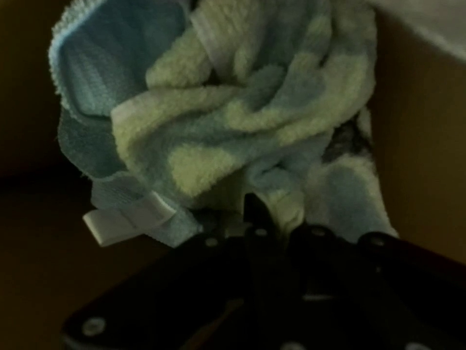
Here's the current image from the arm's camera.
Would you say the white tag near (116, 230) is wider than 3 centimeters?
no

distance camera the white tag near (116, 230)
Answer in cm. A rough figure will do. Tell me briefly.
Maybe 16 centimeters.

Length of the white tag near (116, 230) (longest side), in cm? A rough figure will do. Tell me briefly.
Roughly 4 centimeters at its longest.

